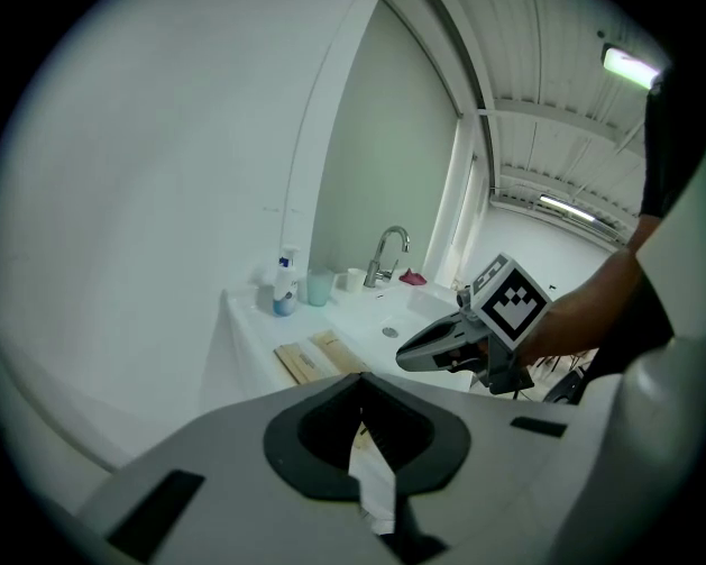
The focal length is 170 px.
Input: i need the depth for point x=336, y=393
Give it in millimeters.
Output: 79 mm
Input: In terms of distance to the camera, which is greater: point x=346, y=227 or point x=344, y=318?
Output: Point x=346, y=227
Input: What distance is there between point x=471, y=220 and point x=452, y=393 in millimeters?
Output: 2977 mm
